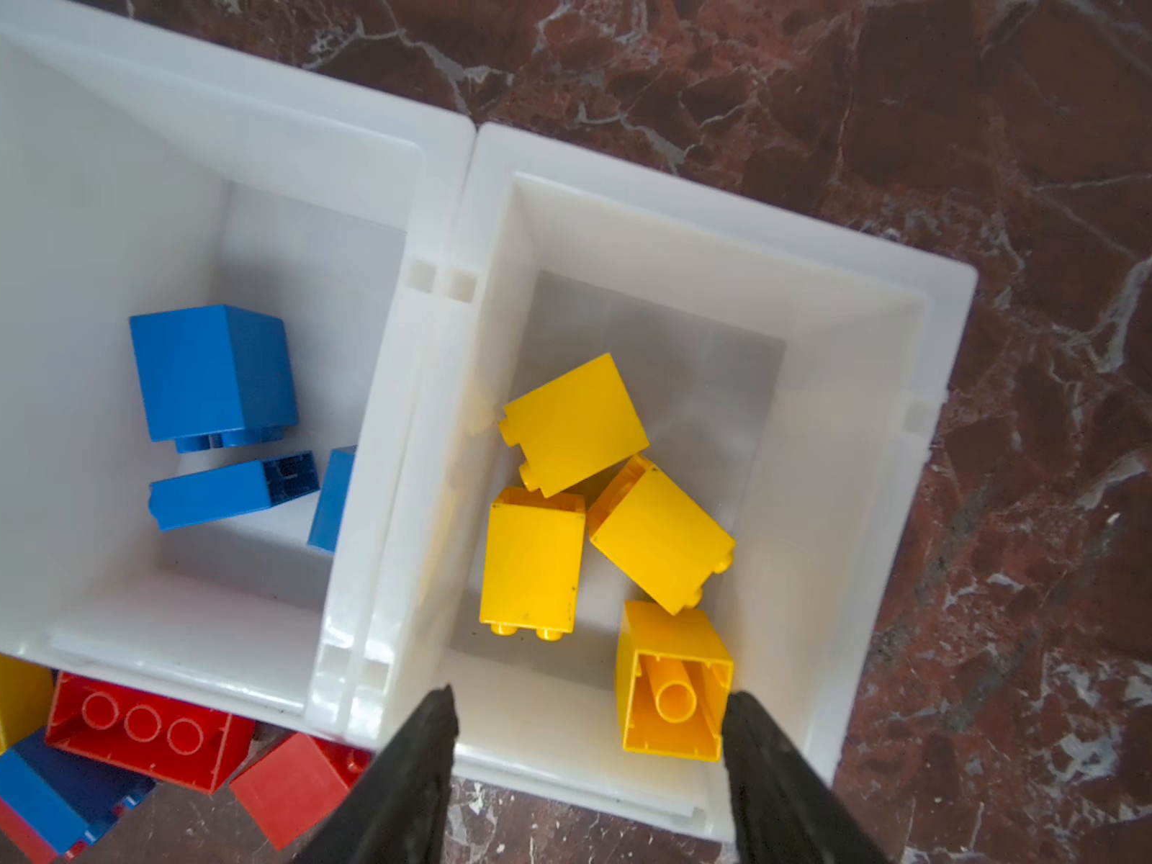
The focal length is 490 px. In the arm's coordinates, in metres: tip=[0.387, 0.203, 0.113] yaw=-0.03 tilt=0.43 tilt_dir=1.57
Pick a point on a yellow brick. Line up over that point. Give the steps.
Yellow brick: at (673, 685)
Going straight down, the gripper lands at: (581, 588)
Gap right in the image ≈ 0.030 m
Gap up in the image ≈ -0.028 m
Image right, in the arm's axes = (cos(yaw), sin(yaw)) = (cos(-0.03), sin(-0.03)) = (1.000, -0.030)
Image up, in the arm's axes = (-sin(yaw), cos(yaw)) = (0.030, 1.000)
Move = gap right * image right + gap up * image up = 0.030 * (1.000, -0.030) + (-0.028) * (0.030, 1.000) = (0.029, -0.029) m
Goal = tip + move = (0.387, 0.203) + (0.029, -0.029) = (0.416, 0.174) m
Distance to move = sqrt(0.029^2 + (-0.029)^2) = 0.041 m
Lined up before moving (within 0.02 m)? 0.041 >= 0.02, so no
